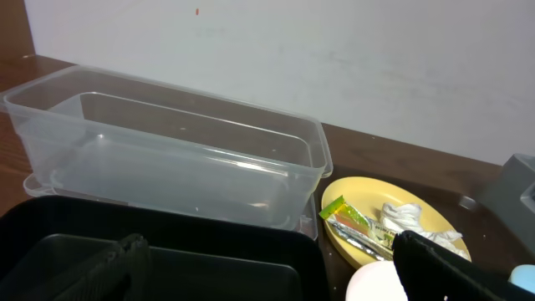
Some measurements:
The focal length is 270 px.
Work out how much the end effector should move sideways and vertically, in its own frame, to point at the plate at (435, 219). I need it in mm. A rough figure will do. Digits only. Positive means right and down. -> (229, 177)
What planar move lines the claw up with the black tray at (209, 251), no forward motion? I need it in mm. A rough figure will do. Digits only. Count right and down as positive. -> (-60, 136)
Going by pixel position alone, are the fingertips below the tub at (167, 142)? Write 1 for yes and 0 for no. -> 1
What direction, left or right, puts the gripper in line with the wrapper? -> right
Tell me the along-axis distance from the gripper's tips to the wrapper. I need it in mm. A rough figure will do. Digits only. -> 188
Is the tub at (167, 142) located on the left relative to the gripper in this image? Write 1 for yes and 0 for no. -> 1
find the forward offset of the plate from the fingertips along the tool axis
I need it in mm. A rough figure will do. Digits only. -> 223
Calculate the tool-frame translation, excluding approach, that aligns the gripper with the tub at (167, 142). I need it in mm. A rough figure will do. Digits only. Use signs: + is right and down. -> (-94, 31)
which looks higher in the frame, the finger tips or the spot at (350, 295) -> the finger tips
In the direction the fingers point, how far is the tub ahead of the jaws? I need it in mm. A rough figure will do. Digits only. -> 158
